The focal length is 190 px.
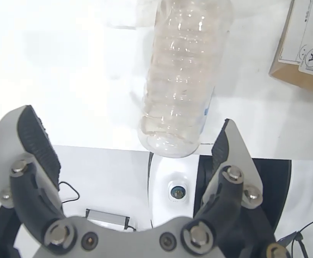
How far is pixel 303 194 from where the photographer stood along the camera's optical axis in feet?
2.34

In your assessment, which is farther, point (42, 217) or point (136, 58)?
point (136, 58)

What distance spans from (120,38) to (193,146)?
13.4 cm

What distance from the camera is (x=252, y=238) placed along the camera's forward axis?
78mm

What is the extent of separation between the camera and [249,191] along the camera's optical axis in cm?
9.4

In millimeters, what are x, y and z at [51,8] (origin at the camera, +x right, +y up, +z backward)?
(-108, 125, -164)

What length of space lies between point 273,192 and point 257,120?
0.57 m

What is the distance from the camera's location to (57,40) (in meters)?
0.18

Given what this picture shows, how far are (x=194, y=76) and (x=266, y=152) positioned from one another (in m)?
0.17

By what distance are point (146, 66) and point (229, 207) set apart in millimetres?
162

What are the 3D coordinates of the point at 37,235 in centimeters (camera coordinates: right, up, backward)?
(-4.1, -3.7, -6.0)

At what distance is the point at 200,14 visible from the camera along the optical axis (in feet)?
0.42

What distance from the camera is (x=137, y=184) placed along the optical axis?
3.607 feet

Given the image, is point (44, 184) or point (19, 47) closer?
point (44, 184)

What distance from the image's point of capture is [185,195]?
0.63 metres

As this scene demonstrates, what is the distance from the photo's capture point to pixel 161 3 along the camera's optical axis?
0.14 metres

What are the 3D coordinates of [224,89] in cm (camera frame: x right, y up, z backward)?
(7.7, 4.5, -21.6)

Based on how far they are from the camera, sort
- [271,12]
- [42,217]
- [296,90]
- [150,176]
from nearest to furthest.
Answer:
[42,217], [271,12], [296,90], [150,176]

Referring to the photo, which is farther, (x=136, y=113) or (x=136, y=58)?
(x=136, y=113)

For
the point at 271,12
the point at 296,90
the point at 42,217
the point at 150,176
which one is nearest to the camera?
the point at 42,217

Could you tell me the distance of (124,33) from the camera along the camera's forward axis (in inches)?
7.14

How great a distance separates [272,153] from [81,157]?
37.23 inches

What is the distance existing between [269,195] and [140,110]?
67.7 cm
